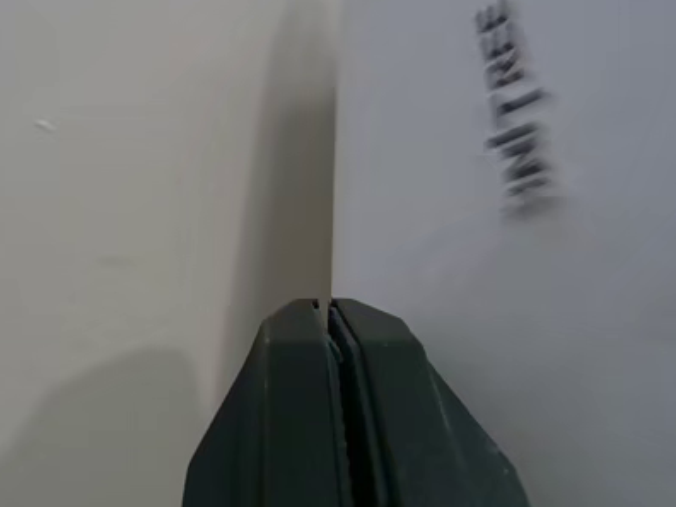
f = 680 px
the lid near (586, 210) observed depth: 8.6cm.
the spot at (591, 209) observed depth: 8.6cm.
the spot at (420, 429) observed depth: 6.6cm.
